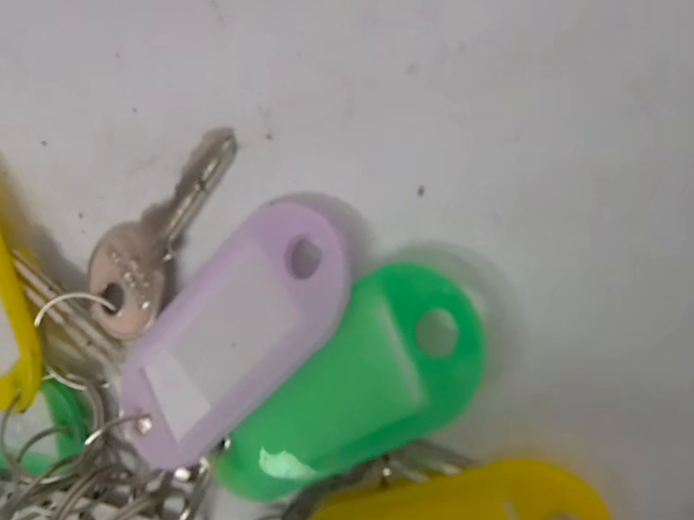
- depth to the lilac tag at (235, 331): 3.7 inches
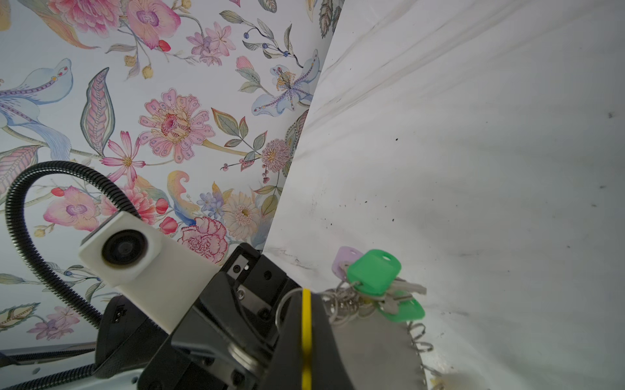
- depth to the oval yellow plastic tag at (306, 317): 3.0 inches
